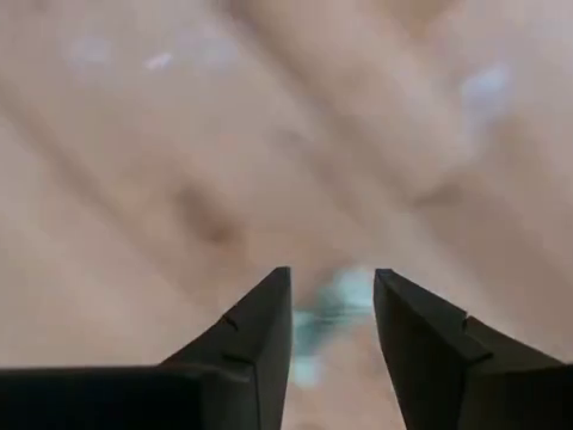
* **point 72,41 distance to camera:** 17 centimetres
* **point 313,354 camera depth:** 17 centimetres
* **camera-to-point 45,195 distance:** 17 centimetres
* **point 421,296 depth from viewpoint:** 8 centimetres
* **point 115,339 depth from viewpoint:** 18 centimetres
